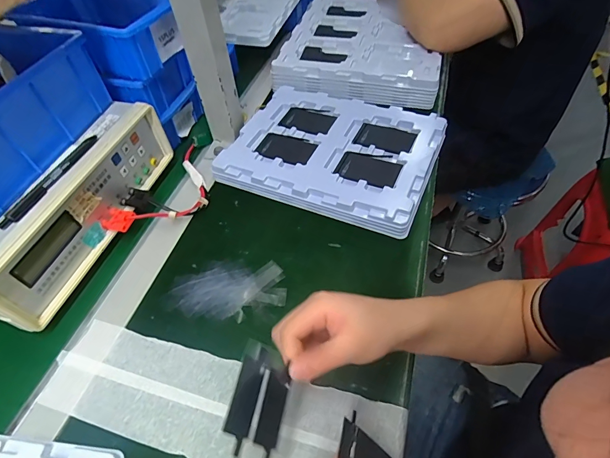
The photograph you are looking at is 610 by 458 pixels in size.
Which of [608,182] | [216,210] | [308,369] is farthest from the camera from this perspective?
[608,182]

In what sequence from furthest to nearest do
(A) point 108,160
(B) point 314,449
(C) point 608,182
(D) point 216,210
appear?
(C) point 608,182
(D) point 216,210
(A) point 108,160
(B) point 314,449

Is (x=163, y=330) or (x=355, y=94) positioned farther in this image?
(x=355, y=94)

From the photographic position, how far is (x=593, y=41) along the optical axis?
62.0cm

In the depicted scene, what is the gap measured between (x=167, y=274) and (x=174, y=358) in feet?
0.34

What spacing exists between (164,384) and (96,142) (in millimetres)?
280

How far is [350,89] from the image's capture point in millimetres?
598

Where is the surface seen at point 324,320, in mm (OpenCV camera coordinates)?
(15, 71, 279)

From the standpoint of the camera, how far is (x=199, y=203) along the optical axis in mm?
478

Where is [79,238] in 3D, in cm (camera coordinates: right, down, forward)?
(-25.6, 1.1, 41.2)

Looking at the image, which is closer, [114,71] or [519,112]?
[114,71]

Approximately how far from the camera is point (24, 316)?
356 millimetres

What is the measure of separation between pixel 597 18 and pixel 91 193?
0.81 metres

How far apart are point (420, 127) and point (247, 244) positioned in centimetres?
29.5

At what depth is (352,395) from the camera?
33.1 centimetres

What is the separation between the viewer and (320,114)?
1.842ft

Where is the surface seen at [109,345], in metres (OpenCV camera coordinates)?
(-0.204, 0.122, 0.376)

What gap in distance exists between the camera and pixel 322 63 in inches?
23.72

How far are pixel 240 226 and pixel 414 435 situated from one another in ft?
1.27

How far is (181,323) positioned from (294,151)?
27.2 centimetres

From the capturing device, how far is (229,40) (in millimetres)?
632

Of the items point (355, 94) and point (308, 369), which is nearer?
point (308, 369)

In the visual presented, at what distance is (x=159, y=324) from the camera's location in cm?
38.8
